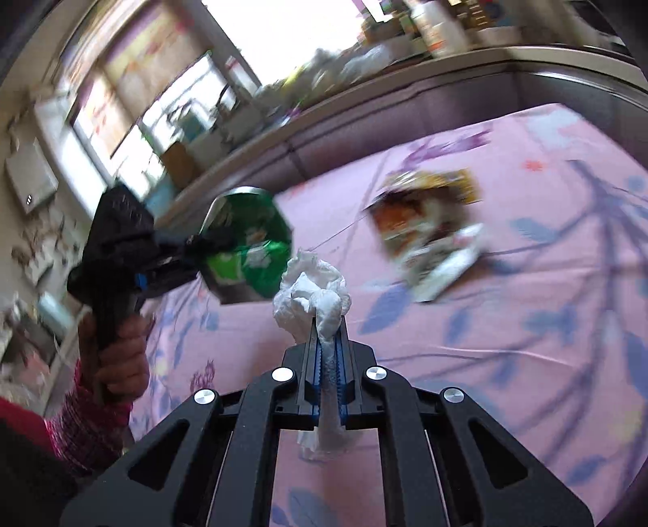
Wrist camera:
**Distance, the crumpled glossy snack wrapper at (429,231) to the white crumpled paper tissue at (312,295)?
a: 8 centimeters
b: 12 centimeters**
b

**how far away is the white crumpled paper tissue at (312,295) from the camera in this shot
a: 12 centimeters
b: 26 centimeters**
a

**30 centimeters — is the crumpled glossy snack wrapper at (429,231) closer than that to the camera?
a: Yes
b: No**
a

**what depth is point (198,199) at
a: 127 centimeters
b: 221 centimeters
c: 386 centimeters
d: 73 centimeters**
d

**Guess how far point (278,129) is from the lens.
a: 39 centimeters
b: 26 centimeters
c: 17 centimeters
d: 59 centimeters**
d

